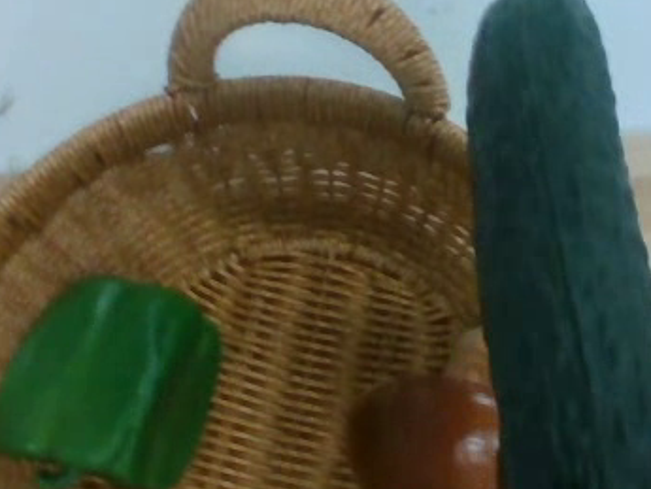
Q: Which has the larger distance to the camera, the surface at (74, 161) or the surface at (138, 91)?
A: surface at (138, 91)
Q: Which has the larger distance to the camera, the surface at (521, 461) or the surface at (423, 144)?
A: surface at (423, 144)
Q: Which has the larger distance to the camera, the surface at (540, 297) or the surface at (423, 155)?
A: surface at (423, 155)
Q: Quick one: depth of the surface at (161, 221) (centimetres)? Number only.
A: 50.3
